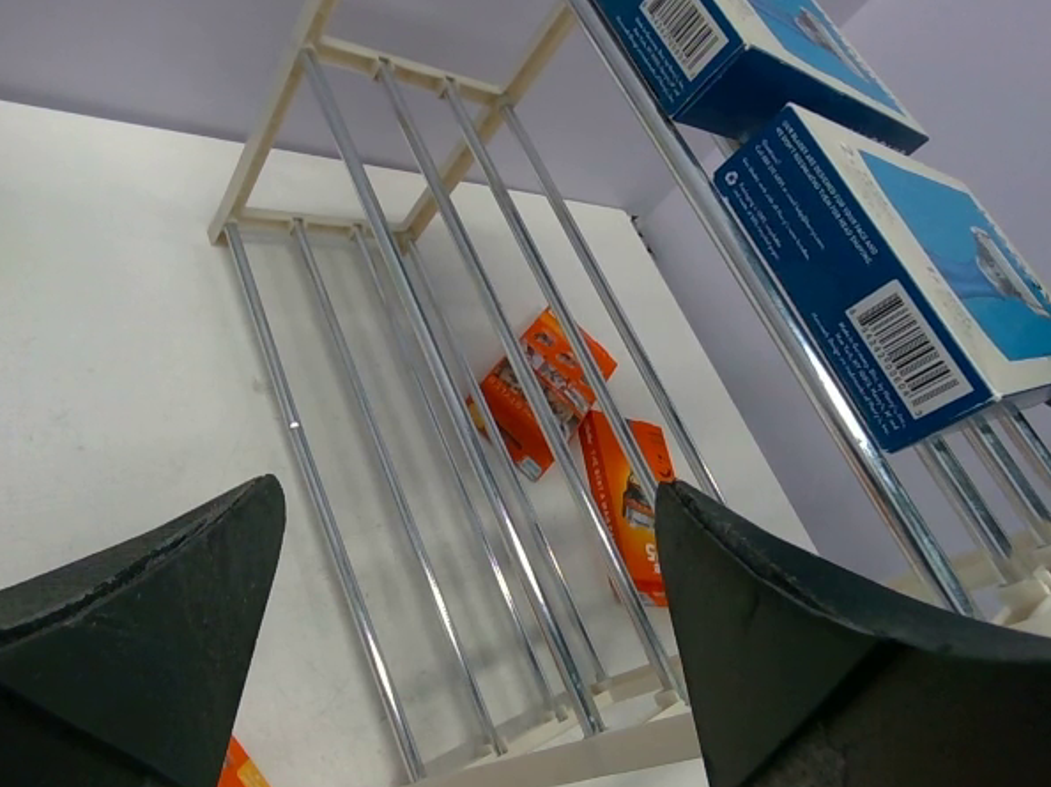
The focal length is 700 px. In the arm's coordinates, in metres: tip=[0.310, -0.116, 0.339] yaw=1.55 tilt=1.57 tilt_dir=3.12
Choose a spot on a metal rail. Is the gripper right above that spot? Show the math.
Metal rail: at (414, 766)
Where the gripper would land: (151, 765)
Error right in the image ≈ 0.144 m
Error up in the image ≈ 0.014 m
Image right, in the arm's axes = (cos(yaw), sin(yaw)) = (cos(1.55), sin(1.55)) = (0.021, 1.000)
Image up, in the arm's axes = (-sin(yaw), cos(yaw)) = (-1.000, 0.021)
Move = error right × image right + error up × image up = 0.144 × (0.021, 1.000) + 0.014 × (-1.000, 0.021) = (-0.011, 0.144) m
Target = tip + move = (0.310, -0.116) + (-0.011, 0.144) = (0.299, 0.028) m
Length of the move = √((-0.011)² + 0.144²) = 0.144 m
Lined up (within 0.02 m)? 0.144 ≥ 0.02, so no
